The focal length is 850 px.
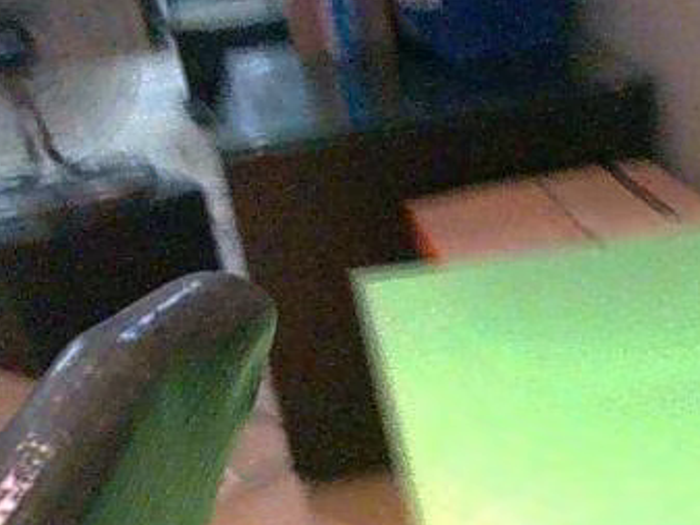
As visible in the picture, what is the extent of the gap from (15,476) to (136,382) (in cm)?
1.3

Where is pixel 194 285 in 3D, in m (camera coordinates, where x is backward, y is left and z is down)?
(-0.099, 0.017, 0.003)

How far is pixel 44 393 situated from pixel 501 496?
0.353 meters

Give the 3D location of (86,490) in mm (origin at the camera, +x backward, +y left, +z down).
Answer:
(-67, 20, 17)

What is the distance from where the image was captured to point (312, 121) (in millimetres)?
1007

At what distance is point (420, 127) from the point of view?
0.966m

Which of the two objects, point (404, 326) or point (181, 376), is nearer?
point (181, 376)

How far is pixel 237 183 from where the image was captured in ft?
3.170

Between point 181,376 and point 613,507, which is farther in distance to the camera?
point 613,507

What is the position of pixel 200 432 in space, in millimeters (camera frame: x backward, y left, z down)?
(-85, 14, 16)

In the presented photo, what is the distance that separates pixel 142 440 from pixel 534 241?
814 millimetres

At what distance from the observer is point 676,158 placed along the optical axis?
97.7cm

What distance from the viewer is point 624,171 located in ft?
3.281

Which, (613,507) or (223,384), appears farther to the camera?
(613,507)

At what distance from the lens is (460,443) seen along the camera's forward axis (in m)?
0.439

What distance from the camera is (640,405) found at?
1.465 ft

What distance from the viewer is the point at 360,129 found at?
958mm

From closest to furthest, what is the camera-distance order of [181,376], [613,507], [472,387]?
[181,376], [613,507], [472,387]

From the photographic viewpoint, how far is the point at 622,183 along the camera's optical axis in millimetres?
966

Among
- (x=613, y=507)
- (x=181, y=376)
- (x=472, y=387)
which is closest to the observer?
(x=181, y=376)

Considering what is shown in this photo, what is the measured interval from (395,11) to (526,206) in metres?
0.460

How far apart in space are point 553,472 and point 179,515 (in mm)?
358

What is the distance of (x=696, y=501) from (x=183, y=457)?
1.175 feet
